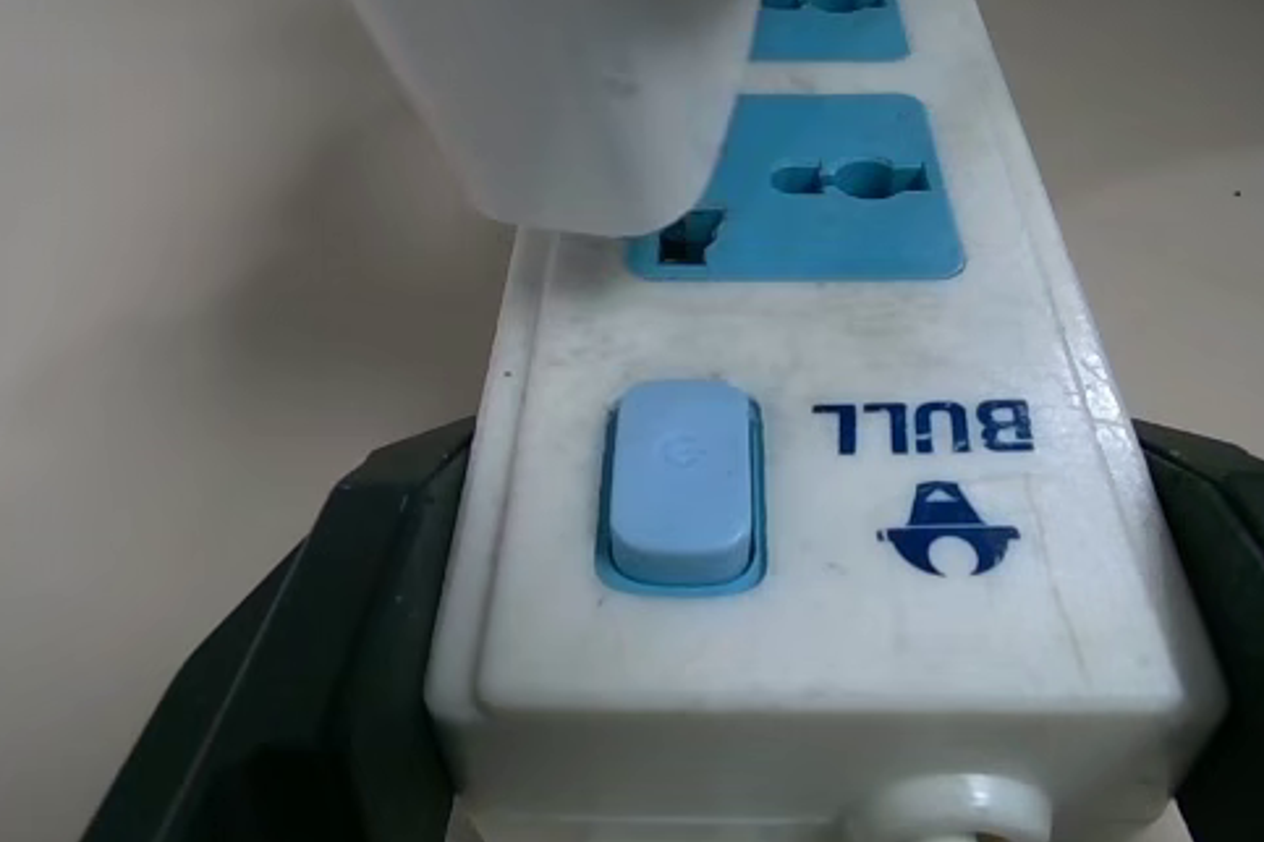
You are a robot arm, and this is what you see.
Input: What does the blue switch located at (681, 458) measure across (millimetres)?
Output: Approx. 12 millimetres
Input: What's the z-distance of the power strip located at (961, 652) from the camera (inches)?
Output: Approx. 2.9 inches
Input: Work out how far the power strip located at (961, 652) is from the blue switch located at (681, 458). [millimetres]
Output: Approx. 25 millimetres
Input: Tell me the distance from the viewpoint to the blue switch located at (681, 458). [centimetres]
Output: Approx. 8.1 centimetres
